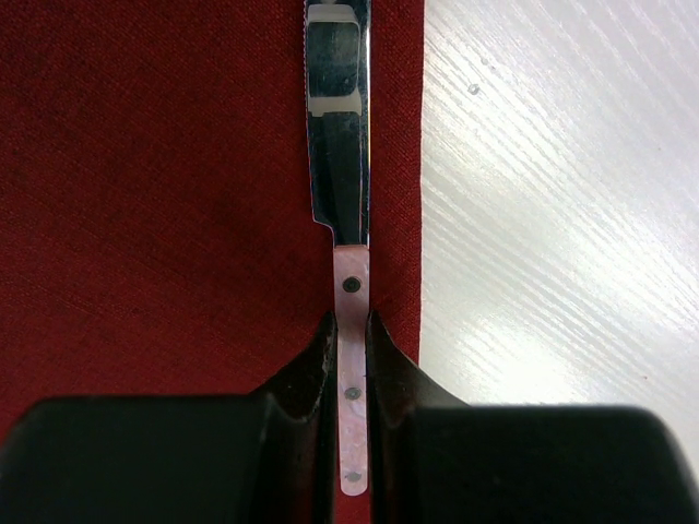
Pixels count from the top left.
Prompt: How far is the surface at (454, 209) from where the picture was taken (mm)? Leave out the unit.
Response: 143

Prompt: How far from the surface at (667, 335) is the surface at (454, 209) (mm)? Leave out the unit.
Response: 121

Prompt: Compare the depth of the surface at (107, 370) and the surface at (667, 335); which is closer to the camera?
Response: surface at (107, 370)

Prompt: Tell me the distance from the camera to the surface at (288, 211). In mm, please. Leave out the unit.
Response: 133

Prompt: Distance of the surface at (97, 365) from the lens (mm)? Leave out the unit.
Response: 148

